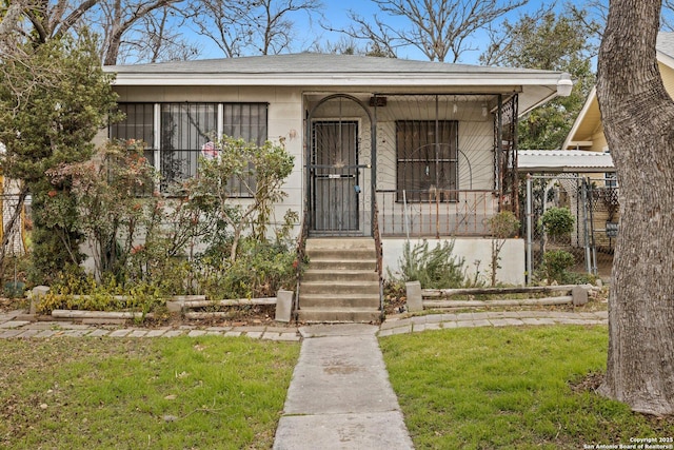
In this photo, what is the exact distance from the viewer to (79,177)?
758 cm

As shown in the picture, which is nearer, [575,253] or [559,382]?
[559,382]

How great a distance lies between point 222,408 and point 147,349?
6.61 feet

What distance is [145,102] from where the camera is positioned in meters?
9.47

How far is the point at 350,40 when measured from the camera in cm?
2692

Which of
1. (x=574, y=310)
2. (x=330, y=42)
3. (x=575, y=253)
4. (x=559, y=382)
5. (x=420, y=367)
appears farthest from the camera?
(x=330, y=42)

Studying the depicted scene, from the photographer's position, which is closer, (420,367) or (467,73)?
(420,367)

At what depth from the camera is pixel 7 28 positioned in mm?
6234

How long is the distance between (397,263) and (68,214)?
4927 millimetres

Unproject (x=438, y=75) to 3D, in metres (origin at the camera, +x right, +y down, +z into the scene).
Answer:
(1.62, -2.38, 8.98)

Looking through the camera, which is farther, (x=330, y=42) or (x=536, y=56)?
(x=330, y=42)

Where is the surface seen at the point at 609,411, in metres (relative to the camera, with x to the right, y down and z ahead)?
(1.84, 1.26, 3.81)

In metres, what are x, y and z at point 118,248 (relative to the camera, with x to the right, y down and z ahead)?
(-3.37, 0.36, 8.71)

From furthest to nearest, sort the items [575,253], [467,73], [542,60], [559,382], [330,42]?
[330,42], [542,60], [575,253], [467,73], [559,382]

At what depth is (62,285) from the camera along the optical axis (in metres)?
7.84

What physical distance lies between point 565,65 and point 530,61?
4.67ft

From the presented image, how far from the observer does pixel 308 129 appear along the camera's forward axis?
978 cm

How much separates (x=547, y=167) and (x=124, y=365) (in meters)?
10.6

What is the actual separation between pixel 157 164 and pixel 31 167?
2.16m

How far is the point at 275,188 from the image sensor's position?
8.89 m

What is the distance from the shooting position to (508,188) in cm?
990

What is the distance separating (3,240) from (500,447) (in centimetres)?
797

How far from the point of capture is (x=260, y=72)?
29.3 ft
